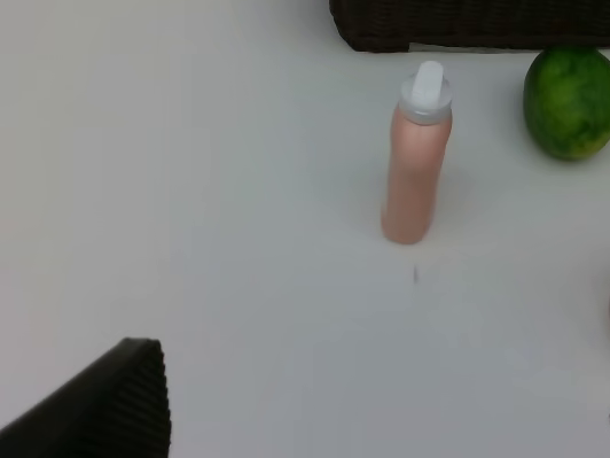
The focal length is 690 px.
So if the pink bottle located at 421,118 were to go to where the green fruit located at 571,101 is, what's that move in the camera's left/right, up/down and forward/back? 10.1 cm right, 1.9 cm up, 9.0 cm forward.
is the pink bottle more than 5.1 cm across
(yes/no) No.
